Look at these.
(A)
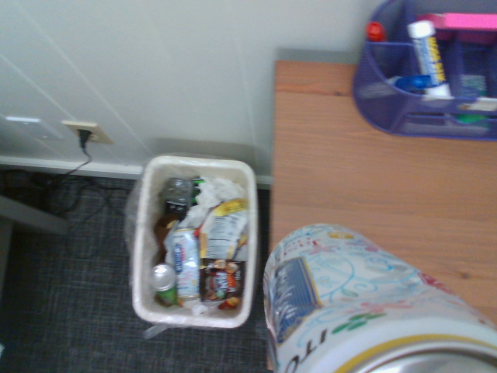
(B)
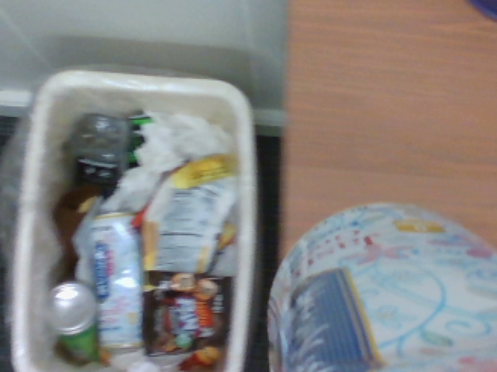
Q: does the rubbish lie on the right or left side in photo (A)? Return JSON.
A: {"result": "left"}
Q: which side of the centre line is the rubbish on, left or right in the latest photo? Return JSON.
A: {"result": "left"}
